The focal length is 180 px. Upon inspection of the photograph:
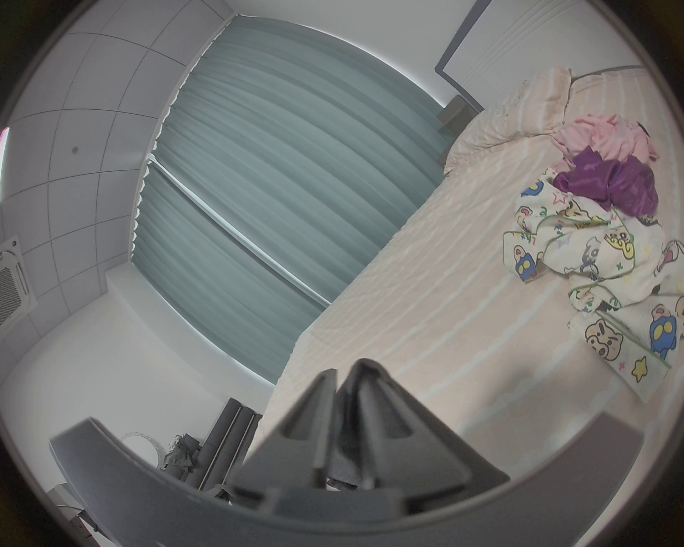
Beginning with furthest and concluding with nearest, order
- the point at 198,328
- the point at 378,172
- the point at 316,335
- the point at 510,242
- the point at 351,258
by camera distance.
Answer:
the point at 198,328
the point at 351,258
the point at 378,172
the point at 316,335
the point at 510,242

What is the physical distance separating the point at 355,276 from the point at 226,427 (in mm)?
2154

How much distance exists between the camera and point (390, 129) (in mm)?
1068

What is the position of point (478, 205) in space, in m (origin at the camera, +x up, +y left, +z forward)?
(0.199, -0.399, 0.443)

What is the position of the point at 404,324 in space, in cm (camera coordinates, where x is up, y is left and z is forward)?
(-12.4, -15.6, 43.2)

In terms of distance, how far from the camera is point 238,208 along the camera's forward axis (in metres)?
1.37

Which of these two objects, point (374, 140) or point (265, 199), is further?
point (265, 199)

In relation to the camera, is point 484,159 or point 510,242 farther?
point 484,159

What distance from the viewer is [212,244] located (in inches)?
59.66

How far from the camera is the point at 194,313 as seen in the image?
6.156 feet

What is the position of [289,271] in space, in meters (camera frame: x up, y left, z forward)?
(0.018, 0.438, 1.536)

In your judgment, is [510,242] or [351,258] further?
[351,258]

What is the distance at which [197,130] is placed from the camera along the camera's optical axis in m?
1.12

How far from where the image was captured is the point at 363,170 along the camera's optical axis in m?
1.19

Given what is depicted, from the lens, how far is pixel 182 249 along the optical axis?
5.165 ft

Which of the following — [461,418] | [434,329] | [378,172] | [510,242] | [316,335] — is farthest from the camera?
[378,172]

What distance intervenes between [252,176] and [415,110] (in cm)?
133.1

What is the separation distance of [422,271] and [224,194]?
1.62 m

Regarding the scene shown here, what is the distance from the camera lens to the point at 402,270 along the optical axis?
64.0 cm

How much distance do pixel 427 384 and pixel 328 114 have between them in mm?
1552

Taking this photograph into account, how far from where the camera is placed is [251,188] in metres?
1.30

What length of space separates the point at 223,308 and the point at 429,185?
2269 millimetres

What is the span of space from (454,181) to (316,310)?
4.629ft
